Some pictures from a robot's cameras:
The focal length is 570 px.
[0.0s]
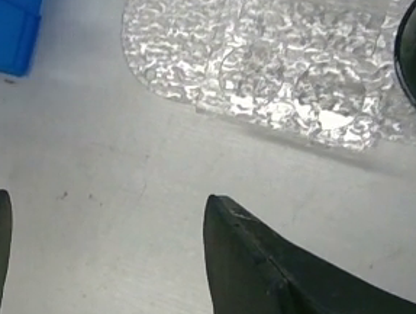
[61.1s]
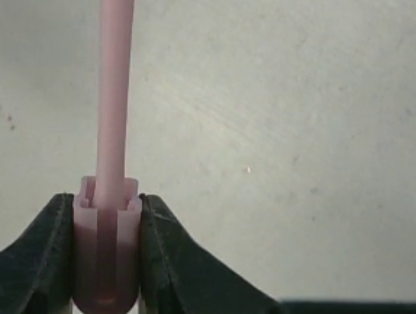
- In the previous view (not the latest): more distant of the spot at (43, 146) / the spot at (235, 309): spot at (43, 146)
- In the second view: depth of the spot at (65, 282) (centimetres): 8.9
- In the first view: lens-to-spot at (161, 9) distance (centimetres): 44.2
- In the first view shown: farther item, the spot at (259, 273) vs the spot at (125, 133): spot at (125, 133)
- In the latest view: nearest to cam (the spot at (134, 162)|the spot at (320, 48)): spot at (320, 48)
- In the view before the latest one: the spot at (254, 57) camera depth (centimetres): 42.2
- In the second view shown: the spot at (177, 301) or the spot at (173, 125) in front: spot at (177, 301)
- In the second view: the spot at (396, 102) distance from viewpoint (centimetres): 34.3
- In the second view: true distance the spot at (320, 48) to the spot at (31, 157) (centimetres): 22.8
